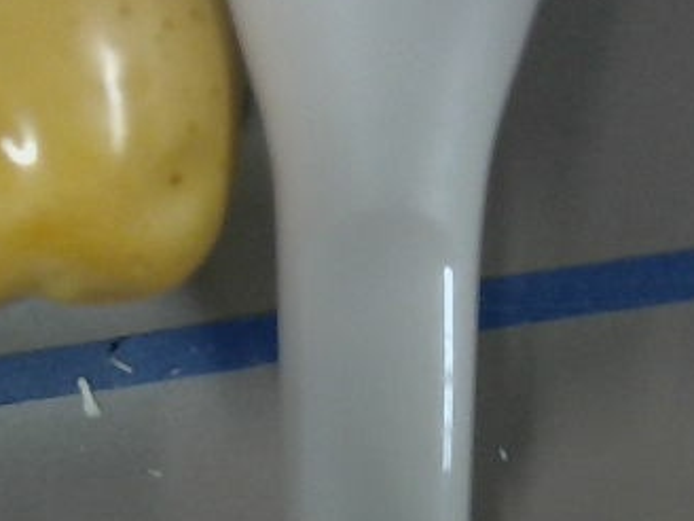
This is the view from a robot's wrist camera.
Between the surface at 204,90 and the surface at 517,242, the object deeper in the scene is the surface at 517,242.
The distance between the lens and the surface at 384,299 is 4.5 inches.
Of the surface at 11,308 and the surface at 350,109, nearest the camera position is the surface at 350,109.
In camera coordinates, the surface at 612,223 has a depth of 6.6 inches.
